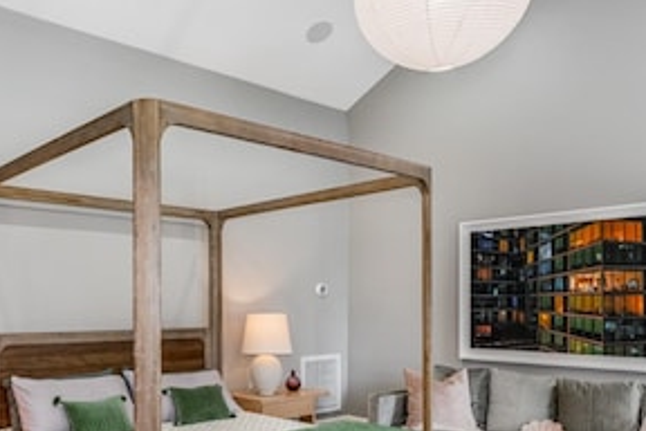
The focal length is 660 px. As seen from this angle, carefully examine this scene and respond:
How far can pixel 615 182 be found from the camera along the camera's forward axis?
16.2 feet

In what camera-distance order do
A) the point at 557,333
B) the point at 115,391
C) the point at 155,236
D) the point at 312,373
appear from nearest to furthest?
1. the point at 155,236
2. the point at 115,391
3. the point at 557,333
4. the point at 312,373

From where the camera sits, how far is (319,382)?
6085 mm

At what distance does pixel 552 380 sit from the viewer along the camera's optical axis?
4661 millimetres

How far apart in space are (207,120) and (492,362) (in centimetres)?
352

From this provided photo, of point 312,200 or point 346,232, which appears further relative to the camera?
point 346,232

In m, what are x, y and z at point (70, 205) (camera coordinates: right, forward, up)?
(-1.71, 4.36, 0.06)

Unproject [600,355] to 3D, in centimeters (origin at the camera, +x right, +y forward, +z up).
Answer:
(191, 478, -100)

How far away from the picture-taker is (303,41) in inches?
223

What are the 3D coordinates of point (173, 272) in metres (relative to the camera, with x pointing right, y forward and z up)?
(-1.18, 5.08, -0.46)

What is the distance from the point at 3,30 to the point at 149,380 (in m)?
2.95

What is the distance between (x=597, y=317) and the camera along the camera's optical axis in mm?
4804

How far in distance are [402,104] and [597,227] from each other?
6.91 ft

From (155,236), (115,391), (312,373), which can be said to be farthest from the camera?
(312,373)

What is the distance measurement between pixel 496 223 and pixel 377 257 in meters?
1.26

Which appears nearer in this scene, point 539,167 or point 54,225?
point 54,225

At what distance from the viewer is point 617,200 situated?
489 cm

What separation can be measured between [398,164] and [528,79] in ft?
7.29

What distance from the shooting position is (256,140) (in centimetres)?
296

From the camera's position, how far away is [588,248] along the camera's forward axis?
4895 mm

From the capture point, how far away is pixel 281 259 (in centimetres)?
592

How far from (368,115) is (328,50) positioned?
85 centimetres

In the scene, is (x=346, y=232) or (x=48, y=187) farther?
(x=346, y=232)
